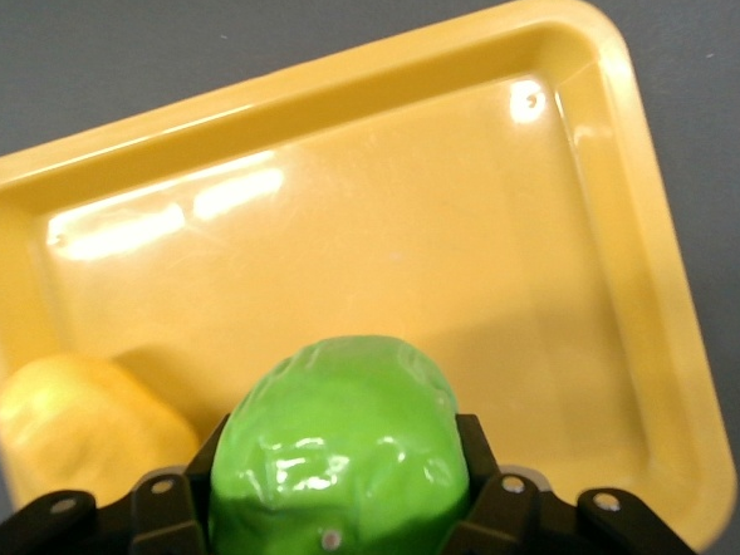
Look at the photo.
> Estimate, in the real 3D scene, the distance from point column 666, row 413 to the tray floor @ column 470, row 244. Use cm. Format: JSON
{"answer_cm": 12.3}
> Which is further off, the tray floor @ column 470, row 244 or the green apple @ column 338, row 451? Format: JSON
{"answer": "tray floor"}
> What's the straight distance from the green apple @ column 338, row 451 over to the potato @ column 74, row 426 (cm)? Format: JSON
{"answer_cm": 15.0}
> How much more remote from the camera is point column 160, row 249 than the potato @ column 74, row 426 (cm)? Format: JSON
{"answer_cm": 5.1}
